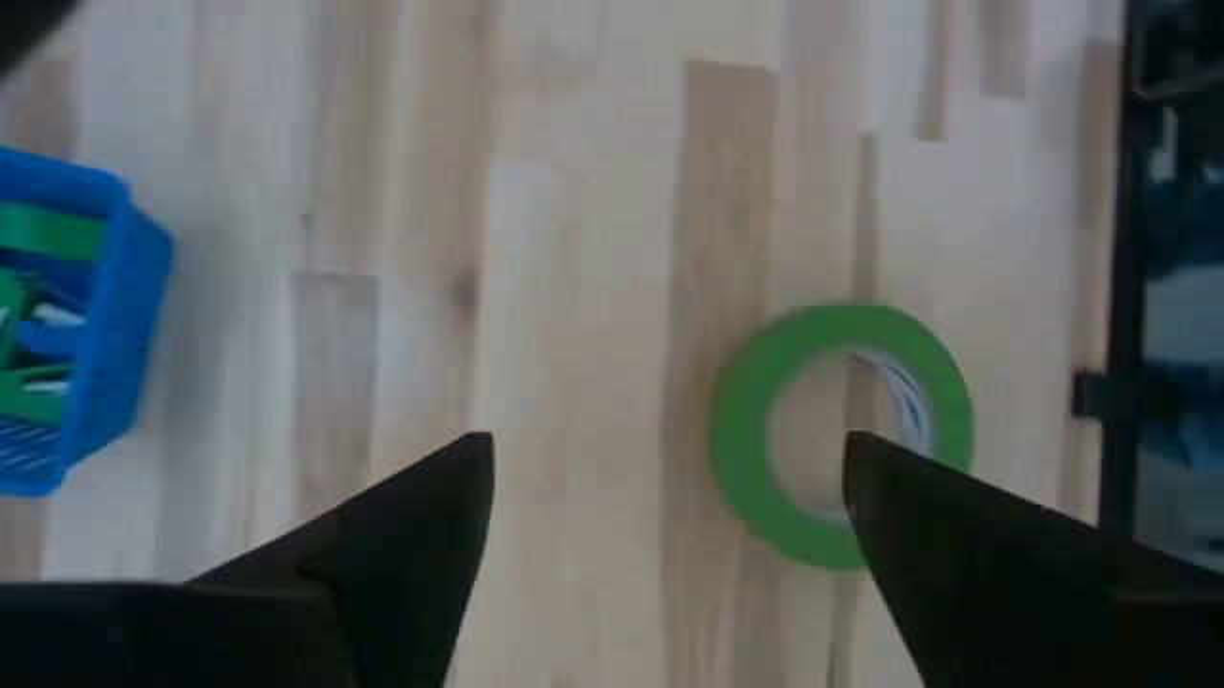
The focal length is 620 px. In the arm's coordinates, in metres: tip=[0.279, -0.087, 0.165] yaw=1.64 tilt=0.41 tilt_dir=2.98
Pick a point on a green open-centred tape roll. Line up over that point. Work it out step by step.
Green open-centred tape roll: pixel (848, 327)
Going straight down, the gripper lands at: (598, 408)
Error right in the image: about 0.117 m
Error up in the image: about 0.038 m
Image right, in the arm's axes = (cos(yaw), sin(yaw)) = (cos(1.64), sin(1.64)) = (-0.069, 0.998)
Image up, in the arm's axes = (-sin(yaw), cos(yaw)) = (-0.998, -0.069)
Move = error right * image right + error up * image up = 0.117 * (-0.069, 0.998) + 0.038 * (-0.998, -0.069) = (-0.046, 0.114) m
Target = tip + move = (0.279, -0.087) + (-0.046, 0.114) = (0.233, 0.027) m
Length of the move = sqrt((-0.046)^2 + 0.114^2) = 0.123 m
Lined up to begin with (within 0.02 m)? 0.123 >= 0.02, so no
